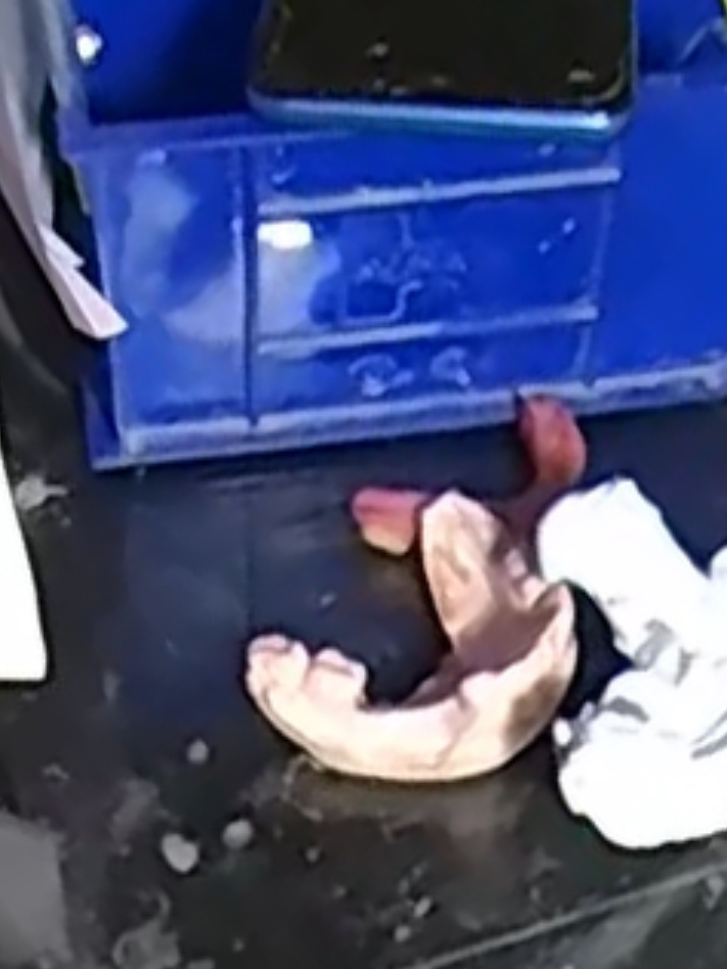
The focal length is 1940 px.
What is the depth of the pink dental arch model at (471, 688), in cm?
38.0
